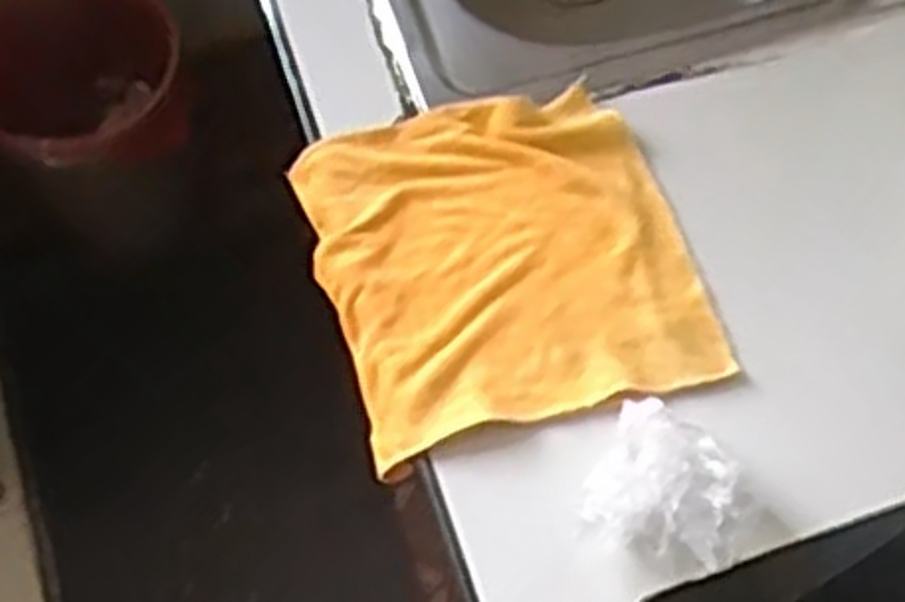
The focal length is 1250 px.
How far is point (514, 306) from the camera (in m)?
0.75
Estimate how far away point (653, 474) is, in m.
0.66
